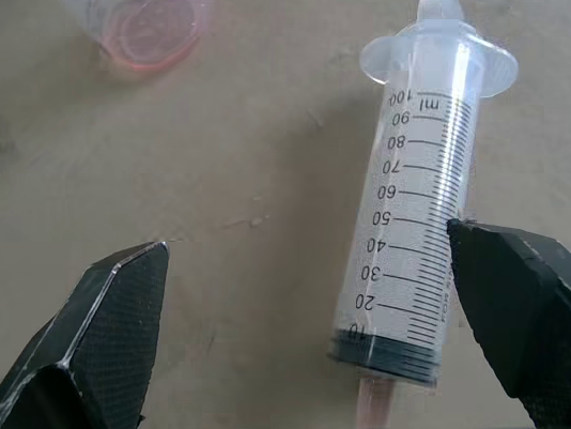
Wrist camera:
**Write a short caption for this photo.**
Gripper fingers around a large clear syringe

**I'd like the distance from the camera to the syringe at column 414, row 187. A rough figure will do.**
about 5 inches

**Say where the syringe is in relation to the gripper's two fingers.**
The syringe lies between the two dark gripper fingers, next to the right one.

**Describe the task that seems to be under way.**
The gripper seems to be reaching to pick up or handle a large plastic syringe.

